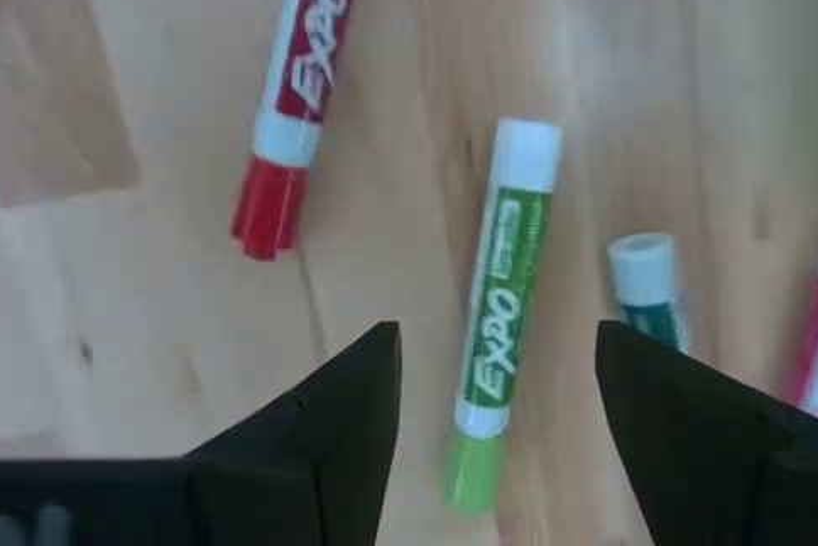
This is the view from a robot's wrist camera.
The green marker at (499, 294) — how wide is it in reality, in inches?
0.6 in
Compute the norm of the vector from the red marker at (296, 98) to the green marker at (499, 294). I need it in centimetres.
7.4 cm
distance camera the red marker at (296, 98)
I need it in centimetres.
14.0 cm
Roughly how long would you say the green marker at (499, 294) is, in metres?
0.115 m
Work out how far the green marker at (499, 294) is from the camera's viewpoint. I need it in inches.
5.9 in
